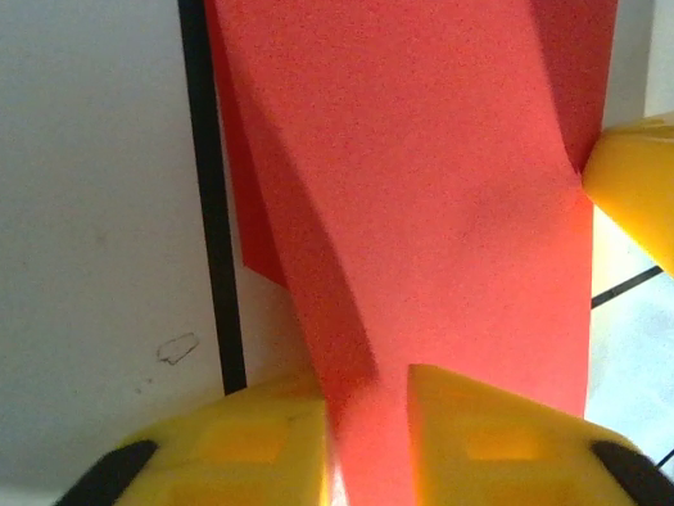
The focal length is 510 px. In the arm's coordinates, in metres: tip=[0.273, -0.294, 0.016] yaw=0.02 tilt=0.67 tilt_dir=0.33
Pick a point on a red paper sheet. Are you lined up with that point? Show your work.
Red paper sheet: at (405, 52)
Going straight down, the gripper lands at: (358, 377)
Offset right in the image ≈ 0.010 m
Offset up in the image ≈ 0.060 m
Image right, in the arm's axes = (cos(yaw), sin(yaw)) = (cos(0.02), sin(0.02)) = (1.000, 0.020)
Image up, in the arm's axes = (-sin(yaw), cos(yaw)) = (-0.020, 1.000)
Move = offset right * image right + offset up * image up = 0.010 * (1.000, 0.020) + 0.060 * (-0.020, 1.000) = (0.009, 0.060) m
Target = tip + move = (0.273, -0.294) + (0.009, 0.060) = (0.282, -0.234) m
Distance to move = sqrt(0.009^2 + 0.060^2) = 0.061 m
Lined up (within 0.02 m)? 0.061 >= 0.02, so no
